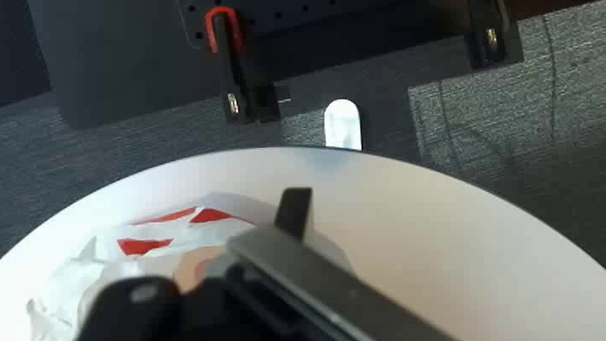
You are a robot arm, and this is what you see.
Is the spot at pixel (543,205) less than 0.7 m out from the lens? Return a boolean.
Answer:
false
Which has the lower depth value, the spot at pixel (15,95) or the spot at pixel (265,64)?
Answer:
the spot at pixel (265,64)
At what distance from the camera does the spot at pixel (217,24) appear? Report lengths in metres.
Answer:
around 0.555 m
